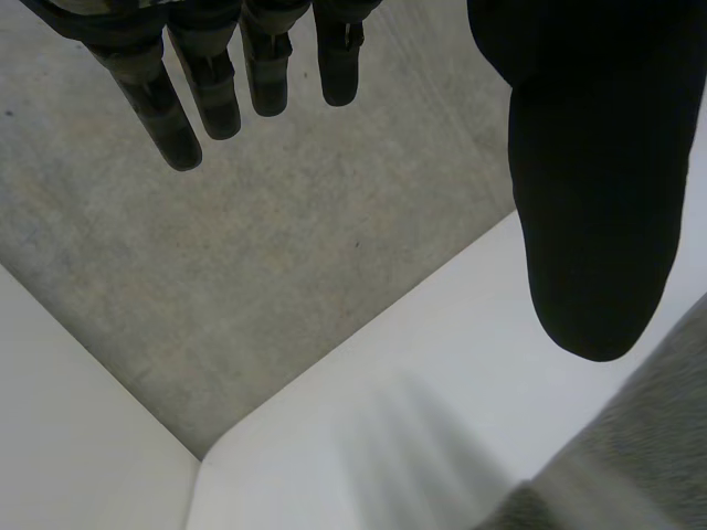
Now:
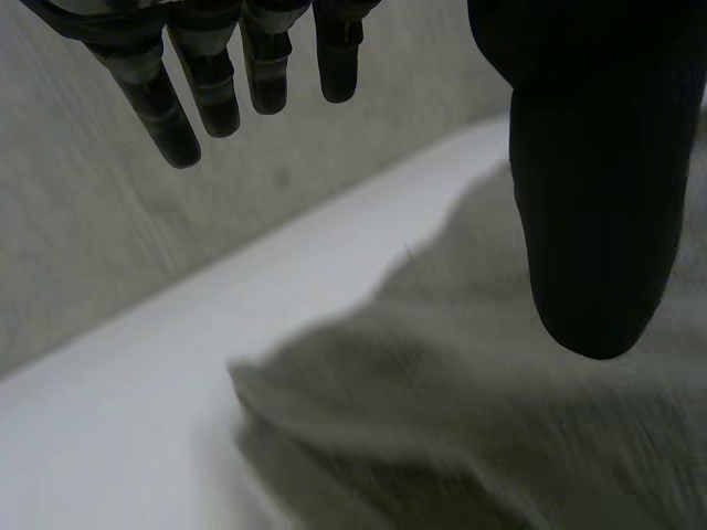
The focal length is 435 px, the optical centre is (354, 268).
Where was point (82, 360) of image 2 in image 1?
[458, 289]
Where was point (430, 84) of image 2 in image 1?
out of view
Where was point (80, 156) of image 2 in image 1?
[422, 105]
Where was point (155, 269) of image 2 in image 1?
[487, 203]
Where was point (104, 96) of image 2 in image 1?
[436, 42]
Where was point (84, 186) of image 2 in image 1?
[427, 132]
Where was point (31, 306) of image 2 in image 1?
[398, 246]
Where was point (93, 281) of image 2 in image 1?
[440, 219]
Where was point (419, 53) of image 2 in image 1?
out of view
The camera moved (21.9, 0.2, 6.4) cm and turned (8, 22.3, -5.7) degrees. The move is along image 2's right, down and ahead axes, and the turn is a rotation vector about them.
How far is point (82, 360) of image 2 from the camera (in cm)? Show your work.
In image 1: (458, 289)
Lens distortion: small
With the camera's turn undone = (458, 289) rotated by (-8, -22.3, 5.7) degrees = (281, 352)
Shift in x = 281 - 82 = 199 px
Pixels from centre = 281 - 354 = -73 px
Depth = (focal length * move right - pixels from centre * move ahead) / shift = (435 * 21.9 - (-73) * 6.4) / 199 = (9526.5 - (-467.2)) / 199 = 9993.7 / 199 = 50.2 cm
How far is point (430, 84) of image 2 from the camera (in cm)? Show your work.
In image 1: out of view, so can't triangulate
Depth by eye: about 83.5 cm
